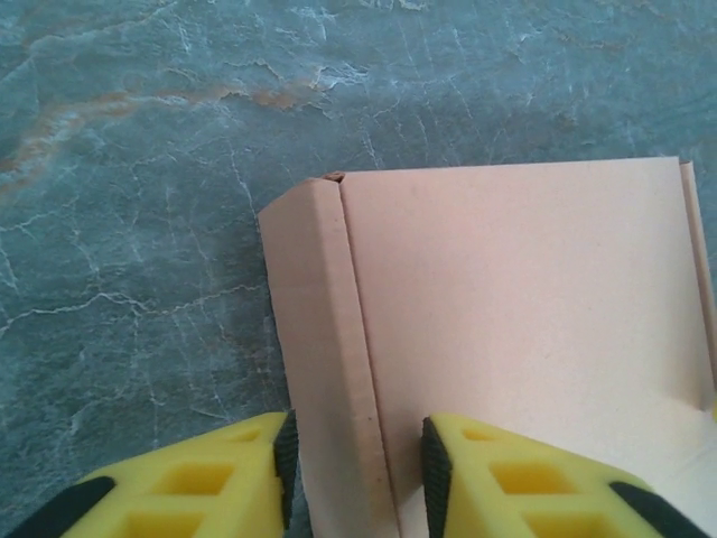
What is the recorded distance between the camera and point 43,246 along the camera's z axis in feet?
0.319

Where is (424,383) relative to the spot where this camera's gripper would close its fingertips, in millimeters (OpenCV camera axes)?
(14, -10, 3)

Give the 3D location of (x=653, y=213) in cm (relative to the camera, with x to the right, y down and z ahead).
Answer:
(10.1, -1.9, 14.7)

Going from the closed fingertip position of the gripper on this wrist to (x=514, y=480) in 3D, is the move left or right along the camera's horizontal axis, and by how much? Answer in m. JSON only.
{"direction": "right", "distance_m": 0.025}

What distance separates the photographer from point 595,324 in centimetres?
12.7

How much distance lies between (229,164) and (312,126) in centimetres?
2.9

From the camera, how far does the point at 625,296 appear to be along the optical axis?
13.5cm

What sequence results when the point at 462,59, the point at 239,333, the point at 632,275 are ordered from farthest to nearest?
the point at 462,59
the point at 632,275
the point at 239,333

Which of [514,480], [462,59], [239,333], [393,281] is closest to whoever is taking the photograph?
[514,480]

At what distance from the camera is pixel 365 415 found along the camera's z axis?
0.090 meters

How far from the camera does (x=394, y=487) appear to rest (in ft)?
0.298

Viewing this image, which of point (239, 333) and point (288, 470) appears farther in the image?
point (239, 333)

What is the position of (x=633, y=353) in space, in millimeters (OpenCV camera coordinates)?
(86, 26, 135)

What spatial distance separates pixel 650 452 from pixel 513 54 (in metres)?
0.157

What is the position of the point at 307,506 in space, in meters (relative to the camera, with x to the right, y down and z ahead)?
(-0.013, 0.065, 0.121)

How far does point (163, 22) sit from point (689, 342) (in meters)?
0.192

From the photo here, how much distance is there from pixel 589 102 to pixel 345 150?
14.2 cm

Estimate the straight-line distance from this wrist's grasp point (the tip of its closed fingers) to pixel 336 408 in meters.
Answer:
0.007

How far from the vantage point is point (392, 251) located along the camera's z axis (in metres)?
0.095

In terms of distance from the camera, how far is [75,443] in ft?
0.319

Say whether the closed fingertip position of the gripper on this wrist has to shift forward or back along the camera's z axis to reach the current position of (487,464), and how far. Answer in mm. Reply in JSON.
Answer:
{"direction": "back", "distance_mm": 25}

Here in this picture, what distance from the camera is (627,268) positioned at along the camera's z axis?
0.449 feet

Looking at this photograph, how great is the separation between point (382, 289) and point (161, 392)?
0.198ft

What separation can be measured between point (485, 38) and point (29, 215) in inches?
6.65

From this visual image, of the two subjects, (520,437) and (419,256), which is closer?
(520,437)

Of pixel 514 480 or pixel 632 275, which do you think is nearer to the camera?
pixel 514 480

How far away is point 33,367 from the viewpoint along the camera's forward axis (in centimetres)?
9.5
